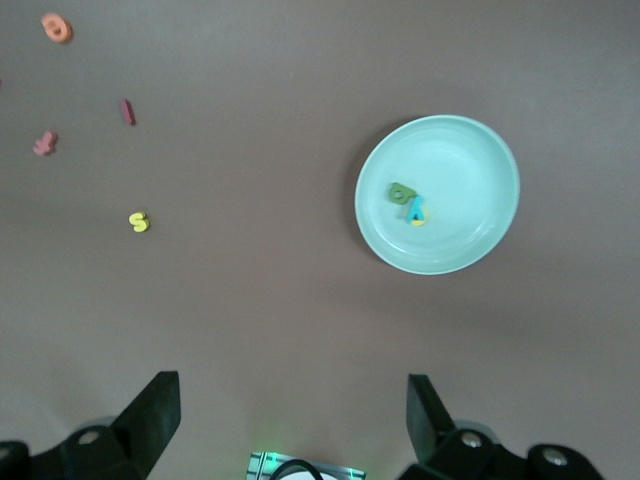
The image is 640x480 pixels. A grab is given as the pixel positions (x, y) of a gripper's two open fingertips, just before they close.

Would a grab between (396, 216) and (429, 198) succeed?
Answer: Yes

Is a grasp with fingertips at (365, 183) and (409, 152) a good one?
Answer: No

